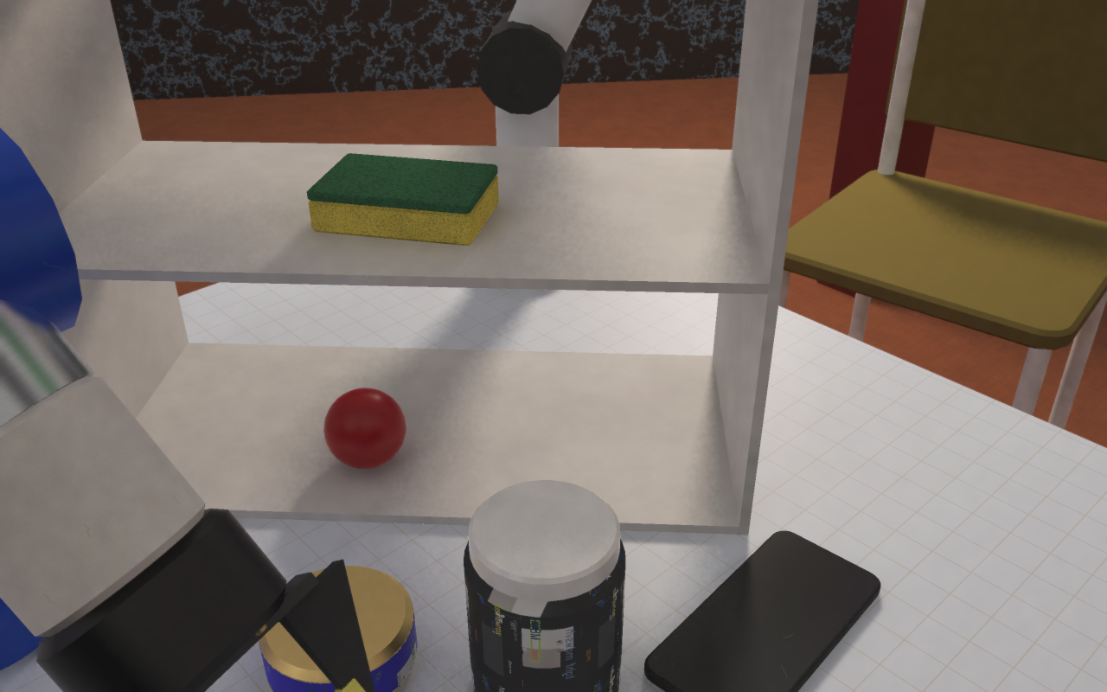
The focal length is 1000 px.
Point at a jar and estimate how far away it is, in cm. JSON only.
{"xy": [545, 591], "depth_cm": 46.8}
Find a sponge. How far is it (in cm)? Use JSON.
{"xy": [405, 199], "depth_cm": 59.4}
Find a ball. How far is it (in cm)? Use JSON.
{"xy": [364, 428], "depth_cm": 67.2}
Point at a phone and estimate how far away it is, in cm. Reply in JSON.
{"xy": [765, 622], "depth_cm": 58.2}
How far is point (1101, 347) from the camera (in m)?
2.129
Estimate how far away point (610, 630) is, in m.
0.500
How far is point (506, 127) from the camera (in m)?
0.910
